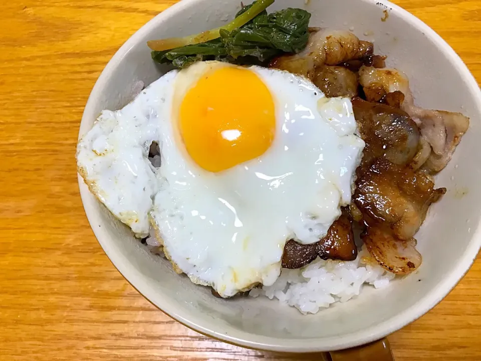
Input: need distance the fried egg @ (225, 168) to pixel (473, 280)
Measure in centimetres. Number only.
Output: 12.3
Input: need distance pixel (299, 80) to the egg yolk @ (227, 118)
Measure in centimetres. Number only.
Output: 3.5
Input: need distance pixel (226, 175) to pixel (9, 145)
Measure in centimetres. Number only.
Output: 12.4
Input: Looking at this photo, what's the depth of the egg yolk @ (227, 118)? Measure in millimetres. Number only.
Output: 205
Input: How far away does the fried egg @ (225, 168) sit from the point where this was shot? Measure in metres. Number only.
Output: 0.206
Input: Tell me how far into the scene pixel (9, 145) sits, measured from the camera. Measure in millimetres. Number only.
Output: 261
